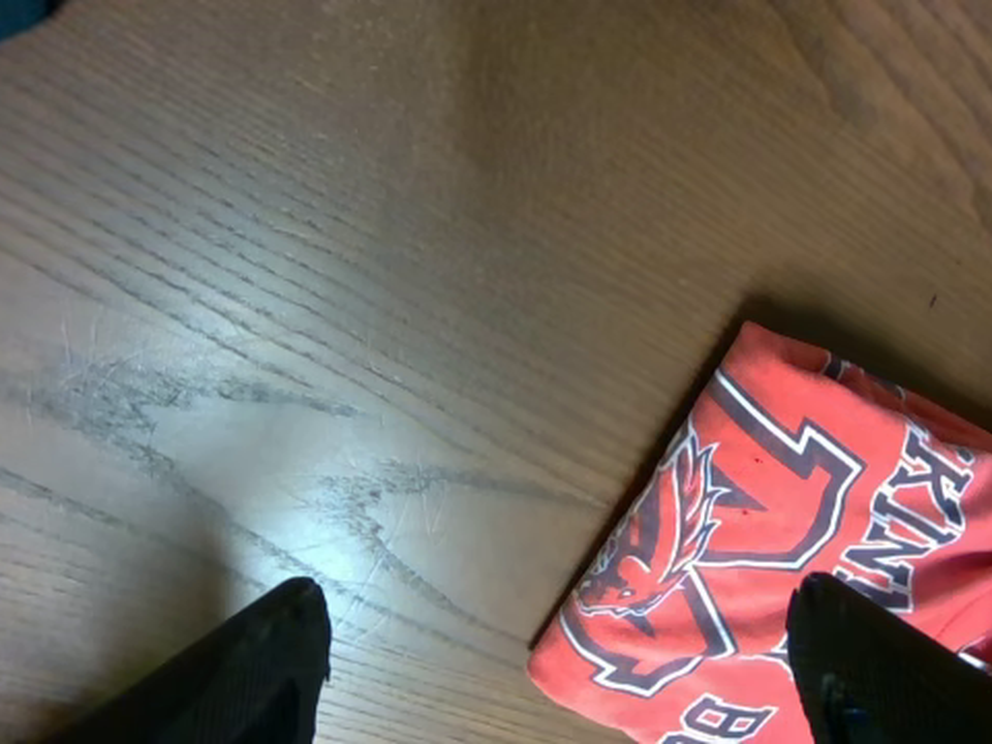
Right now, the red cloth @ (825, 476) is 0.194m from the gripper tips.
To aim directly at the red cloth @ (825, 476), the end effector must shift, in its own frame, down.
